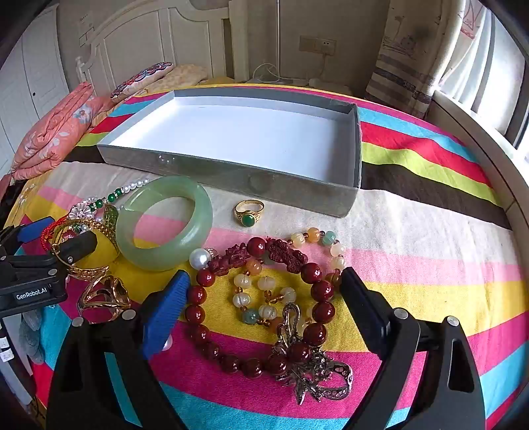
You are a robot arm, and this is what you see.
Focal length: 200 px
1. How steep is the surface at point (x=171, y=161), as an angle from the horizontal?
About 88 degrees
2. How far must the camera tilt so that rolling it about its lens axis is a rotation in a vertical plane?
About 52 degrees
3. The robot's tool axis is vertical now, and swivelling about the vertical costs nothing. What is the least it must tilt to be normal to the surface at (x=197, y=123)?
About 1 degree
